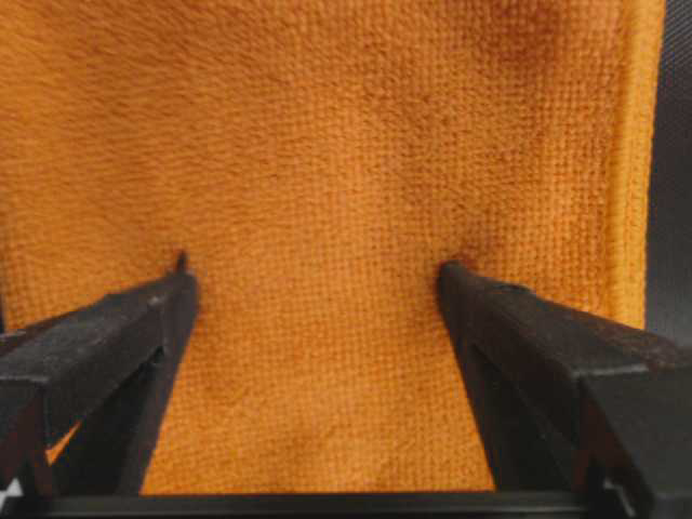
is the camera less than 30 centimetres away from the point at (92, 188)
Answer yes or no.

yes

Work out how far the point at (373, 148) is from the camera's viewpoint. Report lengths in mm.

145 millimetres.

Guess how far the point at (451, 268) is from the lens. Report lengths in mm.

Depth: 162 millimetres.

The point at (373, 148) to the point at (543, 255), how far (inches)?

Best guess: 1.8 inches.

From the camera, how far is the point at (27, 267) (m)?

That's 0.168 metres.

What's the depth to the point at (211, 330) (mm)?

Looks like 156 millimetres.

